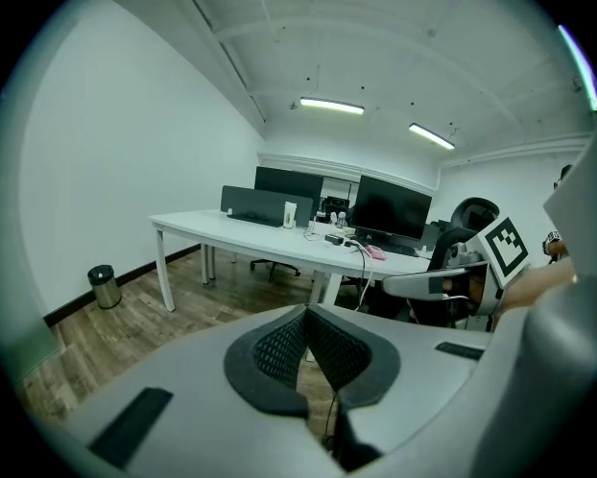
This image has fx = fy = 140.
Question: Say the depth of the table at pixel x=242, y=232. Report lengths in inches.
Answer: 31.1 in

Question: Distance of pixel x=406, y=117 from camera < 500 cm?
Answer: Yes

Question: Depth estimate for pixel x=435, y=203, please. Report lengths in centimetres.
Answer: 320.8 cm

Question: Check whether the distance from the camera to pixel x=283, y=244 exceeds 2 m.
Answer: No

